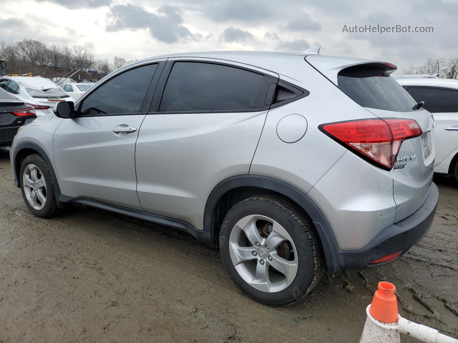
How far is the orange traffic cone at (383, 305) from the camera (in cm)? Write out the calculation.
Opposite edges: (383, 281), (383, 323)
Actual size ≈ 19.8 cm
Size in the image = 323 - 281 = 42 px
Focal length ≈ 370 px
Depth = focal length * actual size / size in the image = 370 * 19.8 / 42 = 174.4 cm
